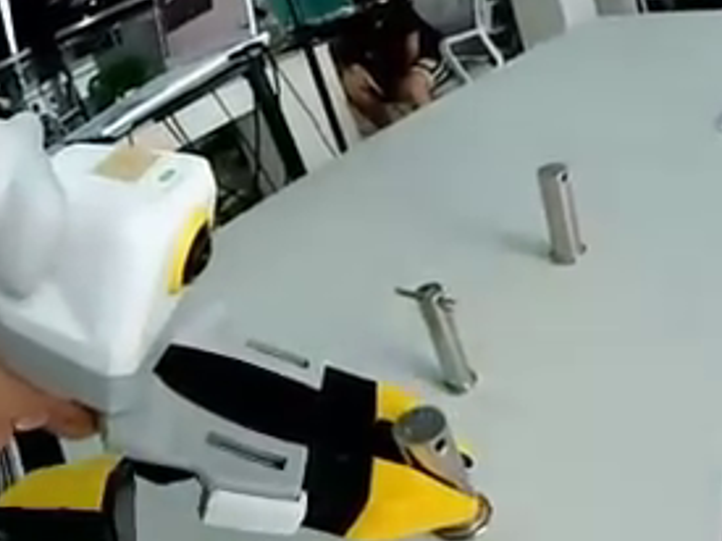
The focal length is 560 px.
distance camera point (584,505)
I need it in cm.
about 20.1 cm
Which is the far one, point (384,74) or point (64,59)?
point (64,59)
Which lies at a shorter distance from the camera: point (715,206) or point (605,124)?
point (715,206)
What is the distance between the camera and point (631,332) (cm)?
about 27.2 cm
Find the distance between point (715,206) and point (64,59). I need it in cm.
about 534.1 cm
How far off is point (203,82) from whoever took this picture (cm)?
about 65.9 cm
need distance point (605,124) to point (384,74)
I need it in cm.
about 198.0 cm
